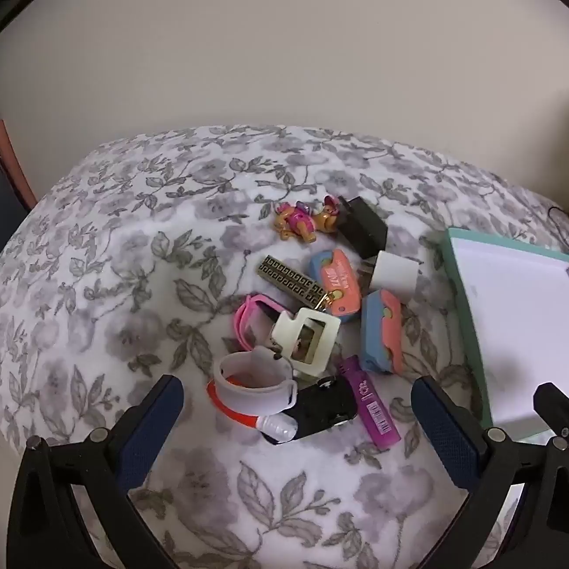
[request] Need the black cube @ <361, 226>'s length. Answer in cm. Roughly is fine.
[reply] 6 cm
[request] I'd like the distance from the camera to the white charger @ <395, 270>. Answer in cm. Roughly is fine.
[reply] 23 cm
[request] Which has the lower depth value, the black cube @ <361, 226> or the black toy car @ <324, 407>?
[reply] the black toy car
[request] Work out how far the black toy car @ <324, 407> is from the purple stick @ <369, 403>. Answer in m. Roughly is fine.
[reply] 0.04 m
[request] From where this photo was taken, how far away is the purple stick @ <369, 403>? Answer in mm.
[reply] 187 mm
